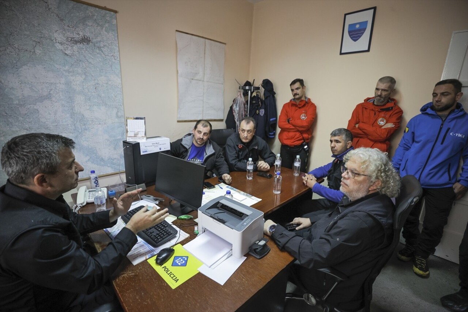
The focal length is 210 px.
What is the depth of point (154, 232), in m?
1.218
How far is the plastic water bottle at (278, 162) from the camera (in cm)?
240.8
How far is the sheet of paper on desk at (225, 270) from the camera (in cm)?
101.2
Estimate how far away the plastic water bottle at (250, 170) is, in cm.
225.0
